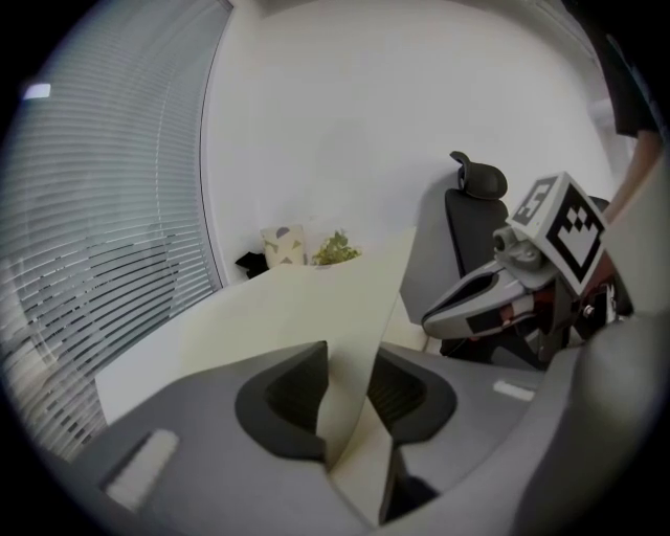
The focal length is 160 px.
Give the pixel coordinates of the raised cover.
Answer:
(305, 313)

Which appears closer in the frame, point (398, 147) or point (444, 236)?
point (398, 147)

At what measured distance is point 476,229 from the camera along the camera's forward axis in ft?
1.23

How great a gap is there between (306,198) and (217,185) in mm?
361

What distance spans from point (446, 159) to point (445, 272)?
0.49m

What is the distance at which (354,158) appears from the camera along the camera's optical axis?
568mm

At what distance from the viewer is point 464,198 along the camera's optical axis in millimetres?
378

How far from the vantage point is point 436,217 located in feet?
1.90

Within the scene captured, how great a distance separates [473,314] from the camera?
10.4 centimetres

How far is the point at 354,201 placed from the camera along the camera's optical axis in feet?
2.04

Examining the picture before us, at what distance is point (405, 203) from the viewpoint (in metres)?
0.59

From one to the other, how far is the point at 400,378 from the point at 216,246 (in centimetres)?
63.5

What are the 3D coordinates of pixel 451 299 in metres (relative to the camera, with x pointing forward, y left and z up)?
(0.145, -0.122, -0.036)

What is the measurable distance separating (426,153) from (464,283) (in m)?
0.64

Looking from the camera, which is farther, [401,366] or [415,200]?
[415,200]

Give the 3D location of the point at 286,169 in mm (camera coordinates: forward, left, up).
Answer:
(622, 229, 436)

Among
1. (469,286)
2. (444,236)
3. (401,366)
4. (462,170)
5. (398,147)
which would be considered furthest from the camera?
(444,236)

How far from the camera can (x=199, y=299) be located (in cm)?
42.9
